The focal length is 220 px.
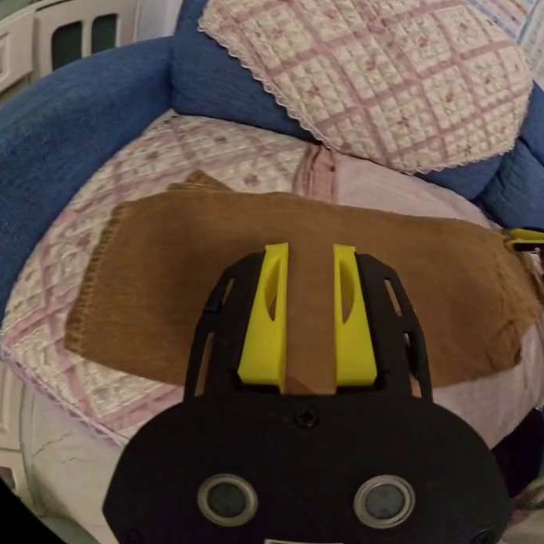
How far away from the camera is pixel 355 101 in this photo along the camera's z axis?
53.8cm

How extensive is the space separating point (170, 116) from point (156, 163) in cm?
33.2

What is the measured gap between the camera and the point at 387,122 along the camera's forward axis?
0.563 metres

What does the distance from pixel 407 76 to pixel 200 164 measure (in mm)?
736

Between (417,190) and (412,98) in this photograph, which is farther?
(417,190)

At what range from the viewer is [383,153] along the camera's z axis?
662mm

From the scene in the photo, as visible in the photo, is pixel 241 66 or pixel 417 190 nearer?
pixel 241 66

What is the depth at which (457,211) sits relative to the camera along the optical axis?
0.676 metres

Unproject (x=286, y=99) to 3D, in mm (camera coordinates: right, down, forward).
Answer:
(26, -552, 572)

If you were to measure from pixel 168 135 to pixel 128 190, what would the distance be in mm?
299

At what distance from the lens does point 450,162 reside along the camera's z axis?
0.604 m

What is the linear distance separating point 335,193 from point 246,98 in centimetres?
45.8

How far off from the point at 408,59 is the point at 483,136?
45.3cm

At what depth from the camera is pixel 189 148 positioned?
0.616 m

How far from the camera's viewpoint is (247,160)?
623 mm

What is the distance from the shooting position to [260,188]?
572 mm

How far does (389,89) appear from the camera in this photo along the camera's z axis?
48.4 cm

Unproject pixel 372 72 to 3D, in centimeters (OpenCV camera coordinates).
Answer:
(29.7, -64.1, 46.3)

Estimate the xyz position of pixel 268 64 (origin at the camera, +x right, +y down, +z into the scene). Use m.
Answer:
(-0.046, -0.642, 0.500)

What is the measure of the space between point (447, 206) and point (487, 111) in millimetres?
458
